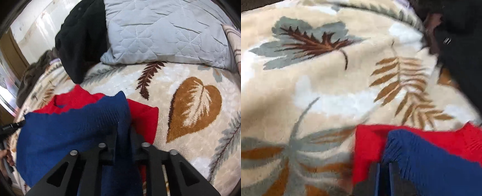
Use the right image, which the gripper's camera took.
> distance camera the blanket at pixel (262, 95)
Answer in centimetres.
about 15.9 cm
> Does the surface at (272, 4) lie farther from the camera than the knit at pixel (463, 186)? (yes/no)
yes
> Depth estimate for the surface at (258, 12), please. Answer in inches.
about 9.3 in
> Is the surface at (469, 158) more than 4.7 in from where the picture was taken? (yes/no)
yes
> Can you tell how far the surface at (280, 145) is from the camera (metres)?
about 0.138 m
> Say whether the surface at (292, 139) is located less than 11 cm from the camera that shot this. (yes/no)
no
